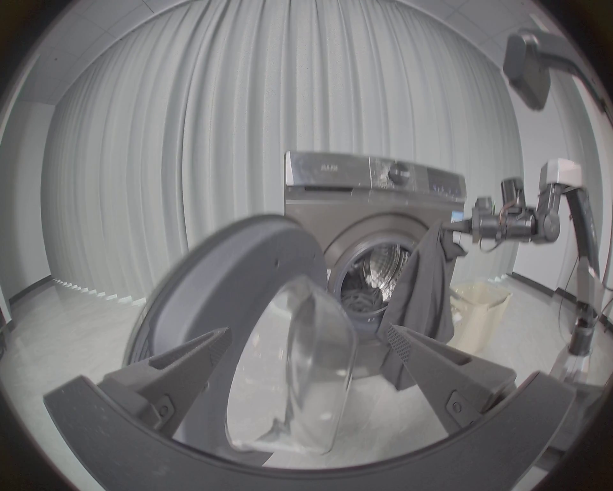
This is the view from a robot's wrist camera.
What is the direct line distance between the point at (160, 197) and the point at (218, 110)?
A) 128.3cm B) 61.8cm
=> B) 61.8cm
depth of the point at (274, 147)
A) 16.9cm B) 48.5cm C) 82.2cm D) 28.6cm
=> C) 82.2cm
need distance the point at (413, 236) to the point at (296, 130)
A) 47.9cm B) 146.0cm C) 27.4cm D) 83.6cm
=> D) 83.6cm
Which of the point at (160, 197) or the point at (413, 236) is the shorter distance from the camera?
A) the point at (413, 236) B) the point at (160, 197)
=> A) the point at (413, 236)
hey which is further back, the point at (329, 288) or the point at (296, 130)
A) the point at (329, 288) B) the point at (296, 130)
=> B) the point at (296, 130)
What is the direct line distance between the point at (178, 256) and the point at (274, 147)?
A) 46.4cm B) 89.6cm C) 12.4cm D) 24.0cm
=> B) 89.6cm
